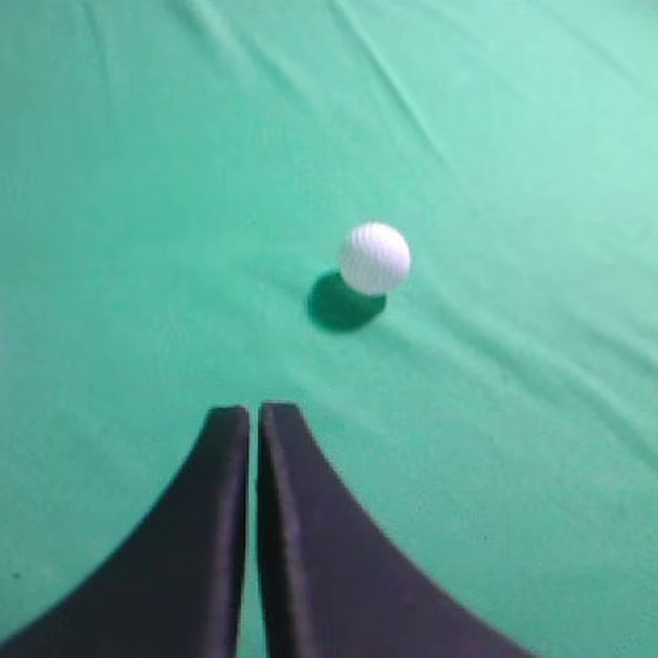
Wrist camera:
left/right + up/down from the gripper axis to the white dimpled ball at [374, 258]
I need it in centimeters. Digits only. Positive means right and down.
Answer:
+6.5, +7.0
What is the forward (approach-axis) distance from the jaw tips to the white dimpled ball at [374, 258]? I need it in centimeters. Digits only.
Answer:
27.9
